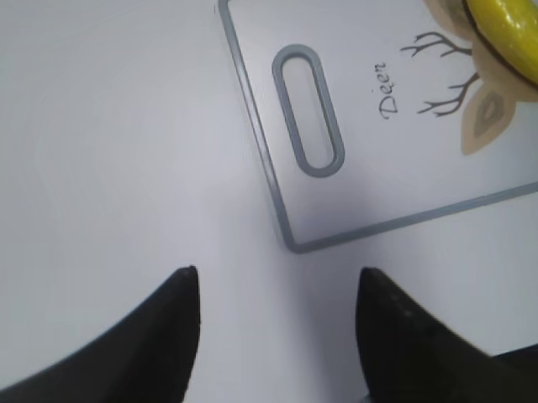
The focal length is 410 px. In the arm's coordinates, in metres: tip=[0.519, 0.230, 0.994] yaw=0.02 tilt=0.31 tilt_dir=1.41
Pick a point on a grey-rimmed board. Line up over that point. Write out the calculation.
Grey-rimmed board: at (519, 191)
Where the gripper would land: (259, 213)
Offset right in the image: about 0.211 m
Offset up in the image: about 0.021 m
Image right, in the arm's axes = (cos(yaw), sin(yaw)) = (cos(0.02), sin(0.02)) = (1.000, 0.020)
Image up, in the arm's axes = (-sin(yaw), cos(yaw)) = (-0.020, 1.000)
Move = offset right * image right + offset up * image up = 0.211 * (1.000, 0.020) + 0.021 * (-0.020, 1.000) = (0.211, 0.025) m
New position = tip + move = (0.519, 0.230) + (0.211, 0.025) = (0.730, 0.255) m
Length of the move = sqrt(0.211^2 + 0.025^2) = 0.212 m
Lined up already (within 0.02 m)? 0.212 >= 0.02, so no
